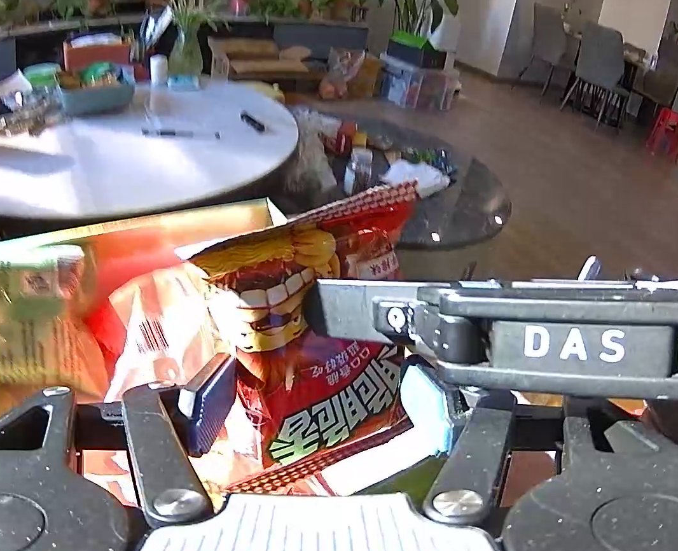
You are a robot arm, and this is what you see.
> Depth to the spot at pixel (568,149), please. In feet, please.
9.6 feet
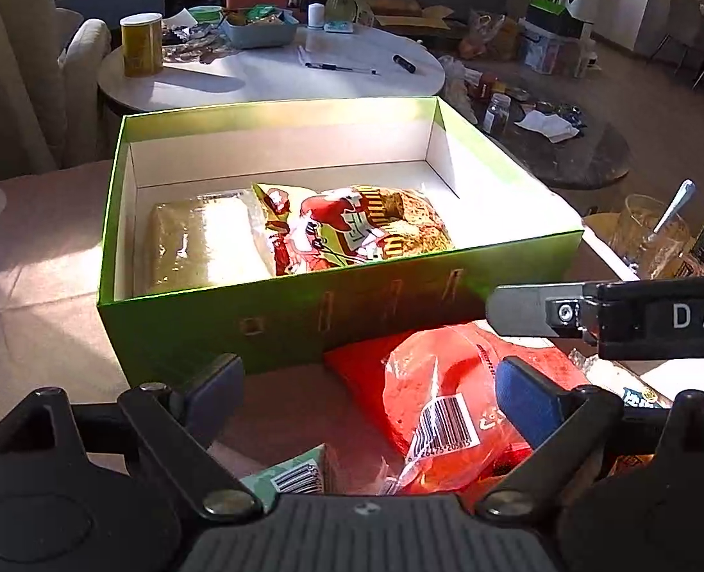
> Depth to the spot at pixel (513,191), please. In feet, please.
1.1 feet
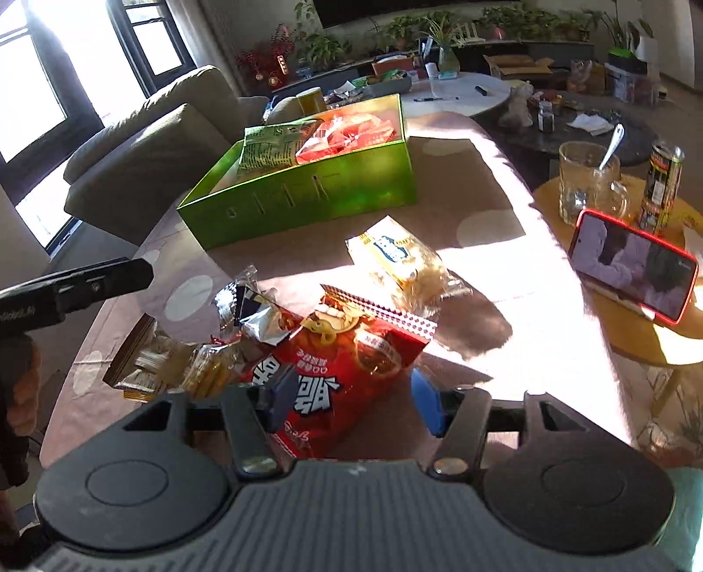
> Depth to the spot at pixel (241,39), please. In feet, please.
6.2 feet
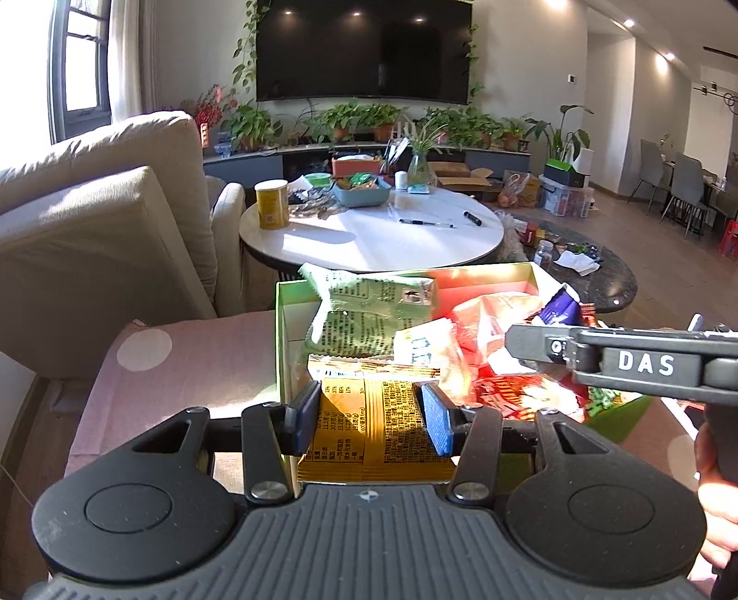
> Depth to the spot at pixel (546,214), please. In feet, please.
7.7 feet
